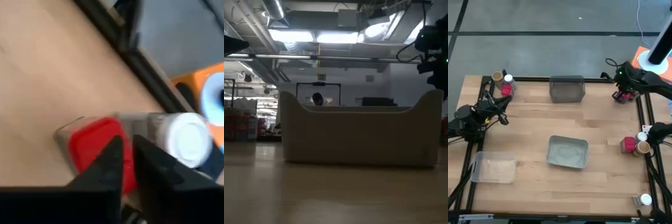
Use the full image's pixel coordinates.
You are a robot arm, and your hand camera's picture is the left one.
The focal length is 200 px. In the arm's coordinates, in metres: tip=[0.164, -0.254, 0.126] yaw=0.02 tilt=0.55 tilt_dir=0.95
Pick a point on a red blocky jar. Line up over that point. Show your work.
Red blocky jar: pixel (93, 144)
Spot straight below the gripper: (94, 140)
Gap right in the image ~ 0.000 m
Gap up in the image ~ -0.004 m
Image right, in the arm's axes = (cos(yaw), sin(yaw)) = (cos(0.02), sin(0.02)) = (1.000, 0.020)
Image up, in the arm's axes = (-sin(yaw), cos(yaw)) = (-0.020, 1.000)
Move = gap right * image right + gap up * image up = 0.000 * (1.000, 0.020) + (-0.004) * (-0.020, 1.000) = (0.000, -0.004) m
New position = tip + move = (0.164, -0.254) + (0.000, -0.004) = (0.164, -0.258) m
Length of the move = sqrt(0.000**2 + (-0.004)**2) = 0.004 m
Lined up before moving (within 0.02 m)? 0.004 < 0.02, so yes
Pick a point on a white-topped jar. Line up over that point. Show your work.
White-topped jar: pixel (188, 139)
Spot straight below the gripper: (94, 140)
Gap right in the image ~ 0.070 m
Gap up in the image ~ 0.001 m
Image right, in the arm's axes = (cos(yaw), sin(yaw)) = (cos(0.02), sin(0.02)) = (1.000, 0.020)
Image up, in the arm's axes = (-sin(yaw), cos(yaw)) = (-0.020, 1.000)
Move = gap right * image right + gap up * image up = 0.070 * (1.000, 0.020) + 0.001 * (-0.020, 1.000) = (0.070, 0.002) m
New position = tip + move = (0.164, -0.254) + (0.070, 0.002) = (0.234, -0.252) m
Length of the move = sqrt(0.070**2 + 0.002**2) = 0.070 m
Lined up before moving (within 0.02 m)? 0.070 >= 0.02, so no
